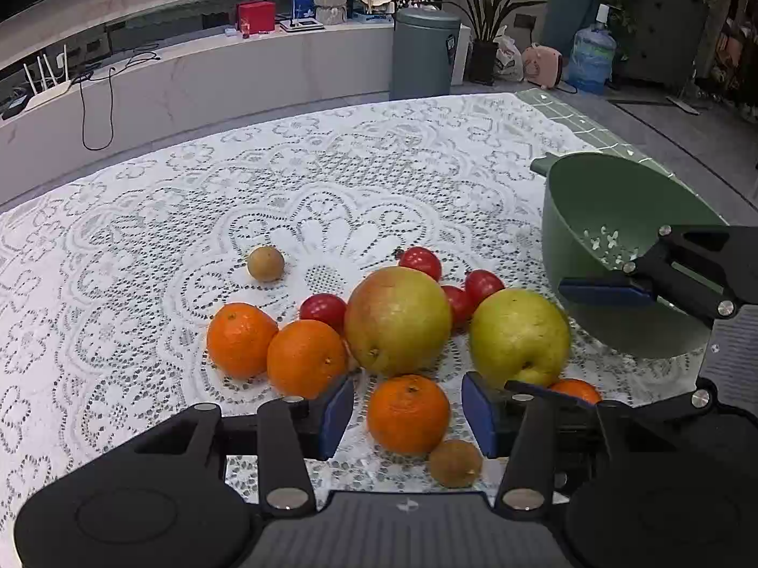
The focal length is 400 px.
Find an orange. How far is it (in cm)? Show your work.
Pixel: (407, 415)
Edges: (366, 415), (450, 415)
Size in the image = 450 − 366 = 84 px
True size ≈ 4.4 cm
Depth = focal length × true size / size in the image = 400 × 4.4 / 84 = 21.0 cm
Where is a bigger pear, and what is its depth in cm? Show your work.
Pixel: (397, 320)
Edges: (387, 266), (406, 373)
Size in the image = √((406 − 387)² + (373 − 266)²) = 109 px
True size ≈ 6.2 cm
Depth = focal length × true size / size in the image = 400 × 6.2 / 109 = 22.8 cm
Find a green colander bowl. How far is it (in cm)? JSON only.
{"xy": [614, 227], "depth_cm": 35.8}
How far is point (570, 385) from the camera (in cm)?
21.5
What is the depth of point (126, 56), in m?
1.113
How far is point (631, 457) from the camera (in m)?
0.066
